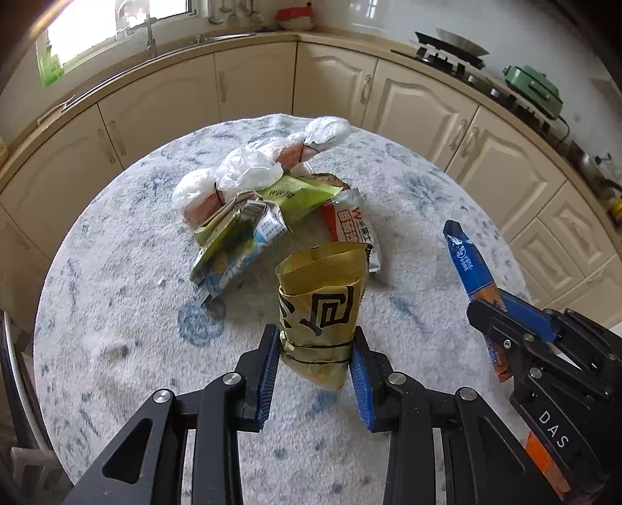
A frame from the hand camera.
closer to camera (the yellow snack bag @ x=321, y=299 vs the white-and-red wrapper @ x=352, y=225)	yellow snack bag
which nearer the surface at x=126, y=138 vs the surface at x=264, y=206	surface at x=264, y=206
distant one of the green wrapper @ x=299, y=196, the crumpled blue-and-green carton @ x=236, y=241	green wrapper
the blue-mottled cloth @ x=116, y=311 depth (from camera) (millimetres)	150
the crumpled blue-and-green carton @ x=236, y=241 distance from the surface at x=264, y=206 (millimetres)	29
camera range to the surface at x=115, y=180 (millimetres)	229
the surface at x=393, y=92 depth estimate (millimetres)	680
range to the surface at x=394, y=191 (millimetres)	241
